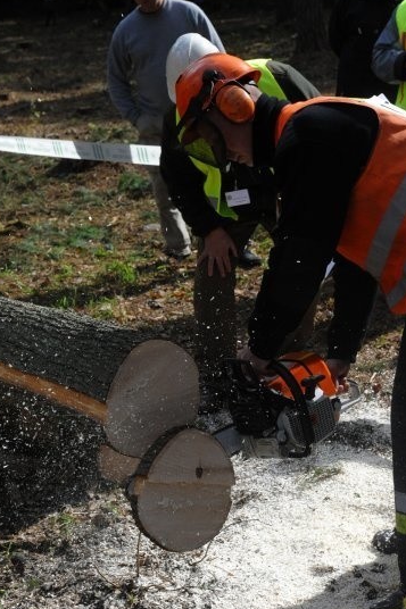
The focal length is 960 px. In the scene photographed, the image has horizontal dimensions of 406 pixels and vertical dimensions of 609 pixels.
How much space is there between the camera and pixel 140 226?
793 cm

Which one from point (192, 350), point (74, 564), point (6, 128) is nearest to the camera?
point (74, 564)

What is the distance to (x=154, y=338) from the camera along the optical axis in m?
3.26

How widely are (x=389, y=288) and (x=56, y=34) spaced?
1995 centimetres

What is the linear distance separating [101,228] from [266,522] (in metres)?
4.49

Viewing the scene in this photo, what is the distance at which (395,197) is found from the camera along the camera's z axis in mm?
2820

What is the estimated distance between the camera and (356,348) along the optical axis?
139 inches

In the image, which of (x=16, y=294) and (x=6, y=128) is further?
(x=6, y=128)

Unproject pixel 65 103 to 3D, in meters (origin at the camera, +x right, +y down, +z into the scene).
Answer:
(-1.84, -2.68, 12.74)

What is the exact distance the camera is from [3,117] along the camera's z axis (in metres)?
12.2

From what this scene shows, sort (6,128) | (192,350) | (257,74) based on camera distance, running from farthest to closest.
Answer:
(6,128) > (192,350) > (257,74)

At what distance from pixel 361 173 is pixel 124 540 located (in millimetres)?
1840

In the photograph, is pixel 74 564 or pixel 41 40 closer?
pixel 74 564

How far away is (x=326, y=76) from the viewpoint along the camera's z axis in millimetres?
12569

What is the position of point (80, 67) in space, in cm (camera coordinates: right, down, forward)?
(-207, -399, 1605)

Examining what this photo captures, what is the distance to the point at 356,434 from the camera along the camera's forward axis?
15.0 ft

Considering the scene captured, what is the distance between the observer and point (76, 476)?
429cm

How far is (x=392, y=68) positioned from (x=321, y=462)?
7.25 ft

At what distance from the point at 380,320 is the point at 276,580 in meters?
2.58

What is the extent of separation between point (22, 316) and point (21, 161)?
570 centimetres

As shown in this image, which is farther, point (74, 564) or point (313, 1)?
point (313, 1)

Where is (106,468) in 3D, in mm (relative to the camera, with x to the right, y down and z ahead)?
(-350, 595, 3453)

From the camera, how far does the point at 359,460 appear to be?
170 inches
